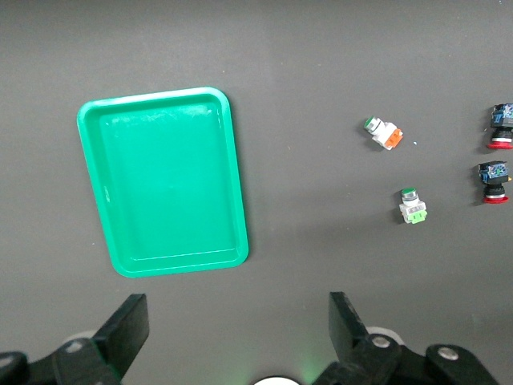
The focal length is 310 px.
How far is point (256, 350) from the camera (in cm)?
67.8
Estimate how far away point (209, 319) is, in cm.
65.7
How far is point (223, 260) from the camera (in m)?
0.599
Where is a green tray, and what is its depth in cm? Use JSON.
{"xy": [159, 150], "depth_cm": 56.8}
